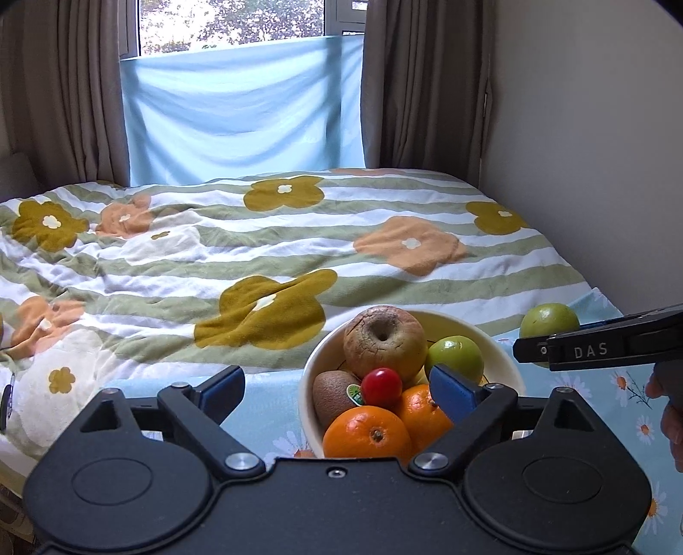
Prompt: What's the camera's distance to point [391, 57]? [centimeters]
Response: 109.5 centimeters

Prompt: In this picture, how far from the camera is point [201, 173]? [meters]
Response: 1.340 meters

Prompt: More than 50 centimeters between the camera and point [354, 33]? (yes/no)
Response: Yes

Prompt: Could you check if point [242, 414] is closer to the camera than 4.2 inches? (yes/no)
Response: No

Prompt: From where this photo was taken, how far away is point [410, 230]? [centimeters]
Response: 85.1 centimeters

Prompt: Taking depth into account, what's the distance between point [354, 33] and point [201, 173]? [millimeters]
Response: 951 millimeters

